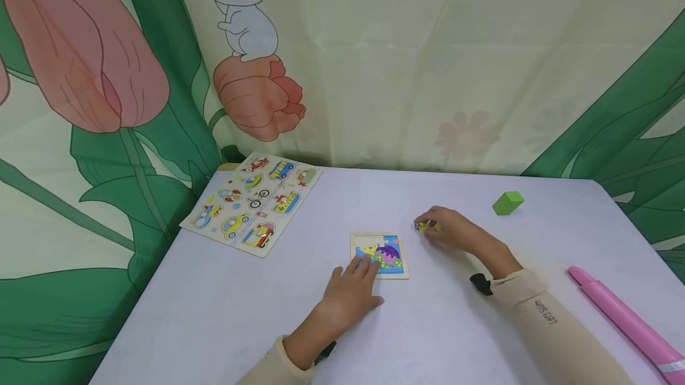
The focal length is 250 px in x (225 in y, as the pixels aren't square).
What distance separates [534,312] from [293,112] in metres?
0.63

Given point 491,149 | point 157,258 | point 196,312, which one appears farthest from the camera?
point 491,149

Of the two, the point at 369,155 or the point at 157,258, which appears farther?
the point at 369,155

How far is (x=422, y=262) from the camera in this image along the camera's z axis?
49.8 cm

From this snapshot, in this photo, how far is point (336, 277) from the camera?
439mm

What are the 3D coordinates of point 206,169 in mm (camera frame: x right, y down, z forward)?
(-358, -69, 671)

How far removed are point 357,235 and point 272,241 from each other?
0.18 m

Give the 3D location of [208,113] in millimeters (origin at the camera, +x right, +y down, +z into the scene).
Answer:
(-340, -229, 652)

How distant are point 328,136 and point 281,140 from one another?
0.17 meters

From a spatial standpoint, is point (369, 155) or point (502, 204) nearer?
point (502, 204)

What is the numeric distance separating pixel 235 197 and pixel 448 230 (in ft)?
1.59

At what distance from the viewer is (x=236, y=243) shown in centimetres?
53.0

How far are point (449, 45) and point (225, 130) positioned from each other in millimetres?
585

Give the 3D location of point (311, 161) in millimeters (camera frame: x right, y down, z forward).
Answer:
(-84, -106, 756)

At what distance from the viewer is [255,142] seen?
71.1cm

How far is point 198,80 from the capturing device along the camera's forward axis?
0.59m

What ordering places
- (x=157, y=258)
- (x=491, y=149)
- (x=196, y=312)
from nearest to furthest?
(x=196, y=312) < (x=157, y=258) < (x=491, y=149)

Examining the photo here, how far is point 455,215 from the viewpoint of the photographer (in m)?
0.46

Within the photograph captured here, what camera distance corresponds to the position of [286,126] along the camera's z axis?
26.75 inches

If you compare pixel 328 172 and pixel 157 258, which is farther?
pixel 328 172

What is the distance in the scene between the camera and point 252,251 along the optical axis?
516 millimetres

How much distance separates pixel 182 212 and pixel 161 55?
0.38 m

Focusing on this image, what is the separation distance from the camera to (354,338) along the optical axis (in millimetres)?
410
